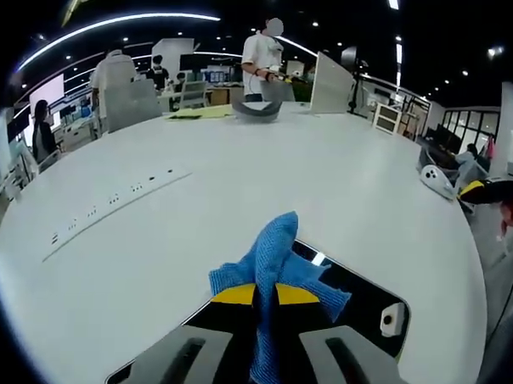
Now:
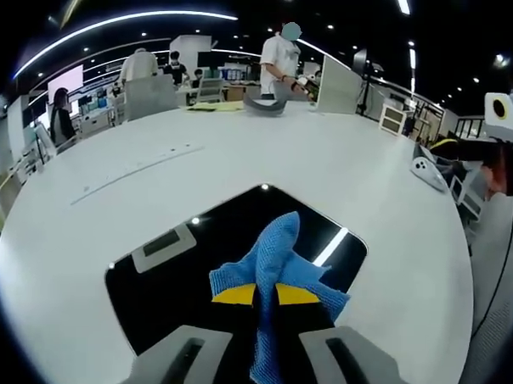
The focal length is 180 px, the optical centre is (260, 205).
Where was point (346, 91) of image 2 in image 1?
[340, 91]
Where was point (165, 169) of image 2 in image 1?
[142, 213]
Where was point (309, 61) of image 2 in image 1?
[293, 60]
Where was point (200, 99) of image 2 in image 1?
[183, 104]
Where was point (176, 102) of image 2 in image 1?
[159, 108]
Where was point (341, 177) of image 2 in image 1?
[363, 206]
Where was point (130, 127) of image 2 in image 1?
[110, 141]
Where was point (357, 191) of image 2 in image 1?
[383, 224]
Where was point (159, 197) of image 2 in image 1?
[139, 266]
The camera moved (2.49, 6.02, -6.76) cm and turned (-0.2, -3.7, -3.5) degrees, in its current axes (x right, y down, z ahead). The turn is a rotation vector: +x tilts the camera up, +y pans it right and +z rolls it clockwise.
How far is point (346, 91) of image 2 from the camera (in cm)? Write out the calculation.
Match in image 1: (340, 91)
Lens distortion: too large to triangulate
Depth by eye ≈ 97.9 cm
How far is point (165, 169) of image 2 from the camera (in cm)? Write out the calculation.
Match in image 1: (142, 213)
Lens distortion: too large to triangulate
Depth by eye ≈ 26.5 cm
